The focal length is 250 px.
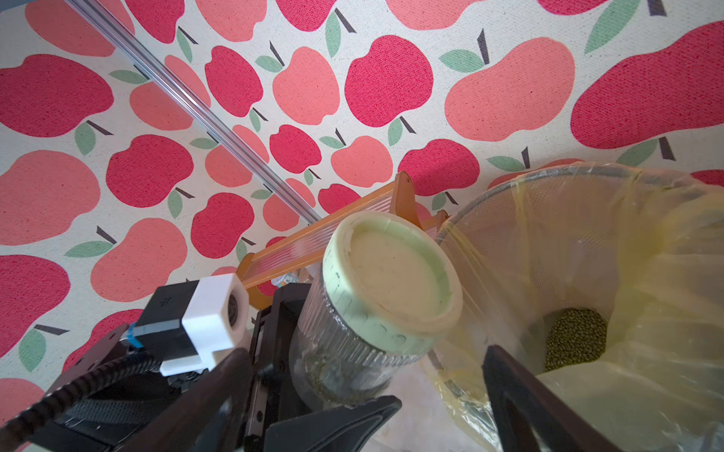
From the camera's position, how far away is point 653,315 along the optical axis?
0.157 metres

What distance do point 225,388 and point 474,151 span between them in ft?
1.733

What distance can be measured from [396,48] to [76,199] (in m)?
0.711

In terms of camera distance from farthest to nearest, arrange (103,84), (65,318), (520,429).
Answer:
(103,84), (65,318), (520,429)

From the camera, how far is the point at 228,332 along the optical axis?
0.126 metres

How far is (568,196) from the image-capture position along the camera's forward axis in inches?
10.63

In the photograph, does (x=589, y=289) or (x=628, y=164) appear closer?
(x=589, y=289)

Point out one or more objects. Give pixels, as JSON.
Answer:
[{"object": "clear bin", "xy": [509, 187]}]

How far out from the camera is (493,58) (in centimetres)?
38.8

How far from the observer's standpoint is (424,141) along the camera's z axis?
0.533 metres

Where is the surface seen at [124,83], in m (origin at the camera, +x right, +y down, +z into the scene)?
(-0.591, -0.309, 0.622)

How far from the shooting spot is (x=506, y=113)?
435 millimetres

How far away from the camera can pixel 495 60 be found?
1.274 ft

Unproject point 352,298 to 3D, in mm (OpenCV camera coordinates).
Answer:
(-5, 33, 112)

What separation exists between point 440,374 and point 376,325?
141 millimetres

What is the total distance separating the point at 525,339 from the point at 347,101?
50.9 centimetres

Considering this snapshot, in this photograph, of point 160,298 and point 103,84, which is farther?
point 103,84

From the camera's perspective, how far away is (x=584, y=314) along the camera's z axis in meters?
0.374
